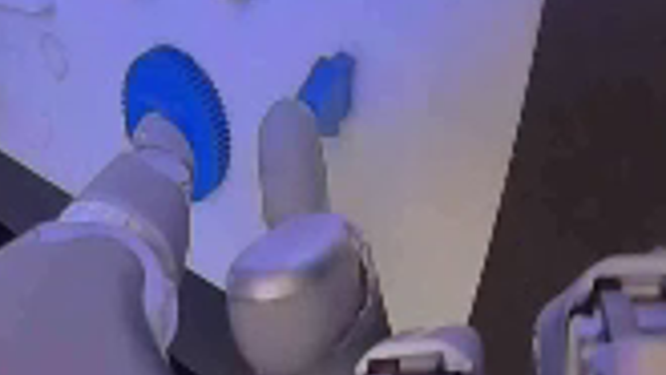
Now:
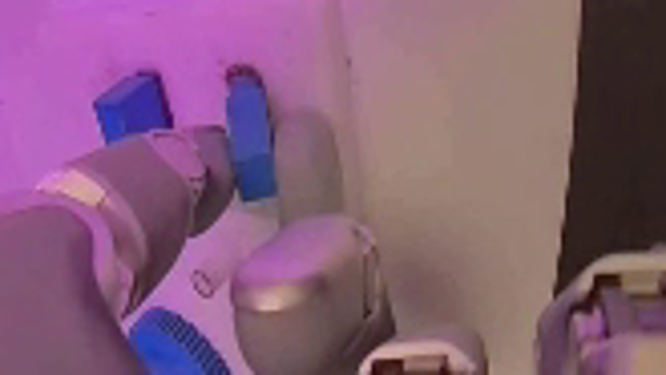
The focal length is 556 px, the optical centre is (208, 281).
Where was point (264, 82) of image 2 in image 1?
out of view
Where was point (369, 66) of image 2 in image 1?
out of view
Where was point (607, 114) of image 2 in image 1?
out of view
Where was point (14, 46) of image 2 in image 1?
out of view
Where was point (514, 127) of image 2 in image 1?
out of view
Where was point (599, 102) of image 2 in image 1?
out of view
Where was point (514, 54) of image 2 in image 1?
out of view
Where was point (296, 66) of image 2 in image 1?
out of view
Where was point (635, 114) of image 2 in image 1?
out of view
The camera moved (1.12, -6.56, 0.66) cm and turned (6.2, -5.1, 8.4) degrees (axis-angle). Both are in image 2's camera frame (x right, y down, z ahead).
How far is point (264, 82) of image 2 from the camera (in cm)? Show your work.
Match in image 1: out of view, so can't triangulate
Depth ≈ 13.5 cm
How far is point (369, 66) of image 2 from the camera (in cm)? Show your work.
Match in image 1: out of view, so can't triangulate
Depth ≈ 12.2 cm
